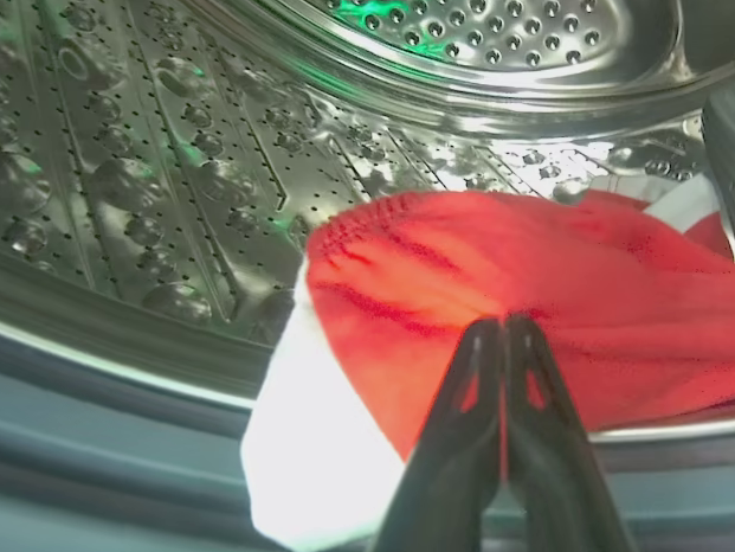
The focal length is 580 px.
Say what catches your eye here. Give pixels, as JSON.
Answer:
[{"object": "red garment", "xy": [598, 300]}]

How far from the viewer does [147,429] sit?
6.09 inches

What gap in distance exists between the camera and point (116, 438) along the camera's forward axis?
0.496 feet

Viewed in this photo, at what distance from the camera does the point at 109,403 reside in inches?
6.17

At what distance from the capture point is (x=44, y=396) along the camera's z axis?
153 mm

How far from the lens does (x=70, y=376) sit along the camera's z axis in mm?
158
